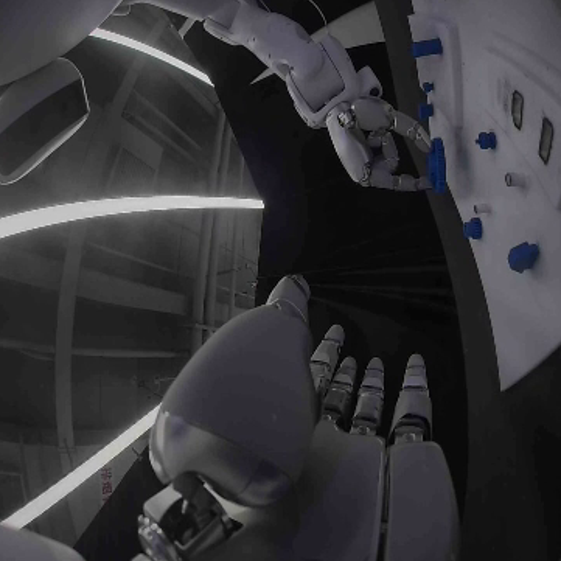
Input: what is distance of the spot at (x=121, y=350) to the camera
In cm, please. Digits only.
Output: 181.4
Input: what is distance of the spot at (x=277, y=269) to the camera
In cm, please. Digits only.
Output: 160.1
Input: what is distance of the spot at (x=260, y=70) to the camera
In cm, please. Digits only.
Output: 114.1
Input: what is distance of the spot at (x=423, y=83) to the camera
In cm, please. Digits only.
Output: 22.4
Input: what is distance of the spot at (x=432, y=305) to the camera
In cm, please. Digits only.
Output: 85.0
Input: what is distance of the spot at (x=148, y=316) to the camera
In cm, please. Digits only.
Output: 223.0
